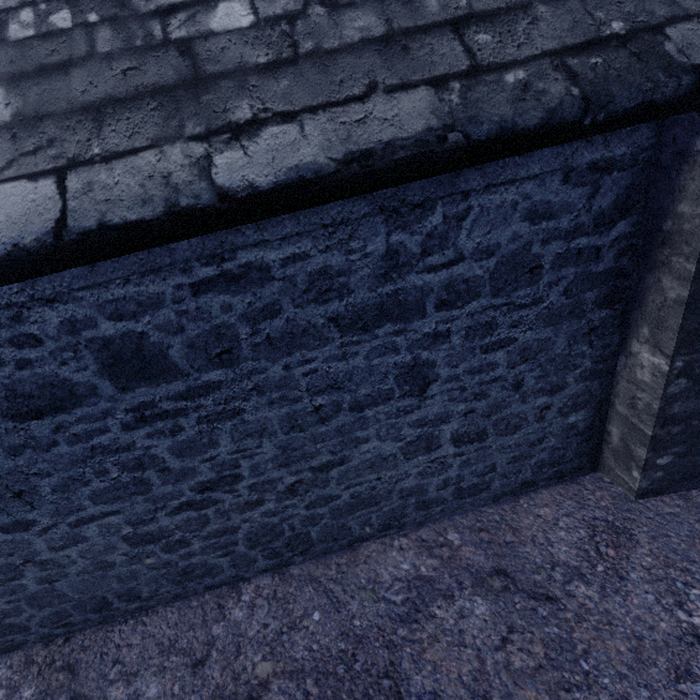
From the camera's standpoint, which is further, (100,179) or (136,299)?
(136,299)

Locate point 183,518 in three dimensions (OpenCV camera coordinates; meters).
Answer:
(-1.18, 1.19, 2.76)

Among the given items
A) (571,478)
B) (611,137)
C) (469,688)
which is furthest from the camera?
(571,478)

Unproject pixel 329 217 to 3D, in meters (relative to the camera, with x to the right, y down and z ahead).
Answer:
(-0.11, -0.69, 2.02)

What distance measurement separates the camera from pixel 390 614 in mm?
2846

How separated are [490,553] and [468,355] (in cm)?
161

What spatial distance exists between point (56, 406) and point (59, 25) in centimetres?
202

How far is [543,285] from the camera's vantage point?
2.48 m

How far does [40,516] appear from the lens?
2.48 metres

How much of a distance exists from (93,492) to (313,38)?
2932 millimetres

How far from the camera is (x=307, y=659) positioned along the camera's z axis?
2691 millimetres

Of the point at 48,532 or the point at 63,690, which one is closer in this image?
the point at 48,532

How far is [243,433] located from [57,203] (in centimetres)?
157

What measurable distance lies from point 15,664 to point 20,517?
1.50 meters

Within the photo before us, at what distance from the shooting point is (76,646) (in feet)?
9.85

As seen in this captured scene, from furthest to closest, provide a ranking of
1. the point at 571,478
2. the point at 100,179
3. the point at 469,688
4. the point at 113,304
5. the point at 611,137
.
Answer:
the point at 571,478 > the point at 469,688 > the point at 611,137 > the point at 113,304 > the point at 100,179

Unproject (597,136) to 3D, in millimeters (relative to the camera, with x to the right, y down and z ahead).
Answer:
(1320, -1143, 2159)

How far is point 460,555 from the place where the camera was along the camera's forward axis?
3112mm

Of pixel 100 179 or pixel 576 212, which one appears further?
pixel 576 212

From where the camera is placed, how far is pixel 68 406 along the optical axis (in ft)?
7.11

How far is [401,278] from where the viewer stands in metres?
2.25

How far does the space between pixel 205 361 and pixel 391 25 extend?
201cm

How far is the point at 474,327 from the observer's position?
2520 millimetres
